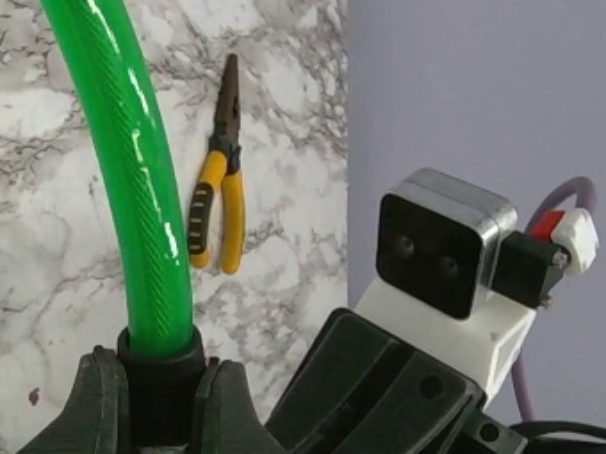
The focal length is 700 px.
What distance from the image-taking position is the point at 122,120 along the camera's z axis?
116mm

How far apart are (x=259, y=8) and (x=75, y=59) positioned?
1.590ft

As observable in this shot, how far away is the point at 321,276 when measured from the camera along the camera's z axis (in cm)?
70.1

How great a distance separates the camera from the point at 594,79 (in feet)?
2.220

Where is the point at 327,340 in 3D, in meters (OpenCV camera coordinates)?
(0.008, 0.040, 0.246)

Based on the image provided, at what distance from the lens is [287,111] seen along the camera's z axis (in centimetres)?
62.6

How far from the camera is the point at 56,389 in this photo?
37.0 centimetres

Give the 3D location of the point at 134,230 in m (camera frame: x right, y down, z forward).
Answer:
(-0.030, 0.001, 0.122)

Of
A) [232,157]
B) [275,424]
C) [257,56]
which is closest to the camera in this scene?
[275,424]

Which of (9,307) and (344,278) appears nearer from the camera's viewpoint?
(9,307)

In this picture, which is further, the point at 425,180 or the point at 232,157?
the point at 232,157

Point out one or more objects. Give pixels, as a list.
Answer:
- green cable lock (107, 84)

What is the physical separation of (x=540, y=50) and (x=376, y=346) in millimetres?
530

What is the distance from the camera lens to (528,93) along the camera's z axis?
0.699 meters

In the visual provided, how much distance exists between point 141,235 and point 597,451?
0.229 metres

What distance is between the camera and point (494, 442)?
0.758ft

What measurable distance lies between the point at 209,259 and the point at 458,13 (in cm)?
38.9

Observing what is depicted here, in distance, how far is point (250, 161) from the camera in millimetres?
566
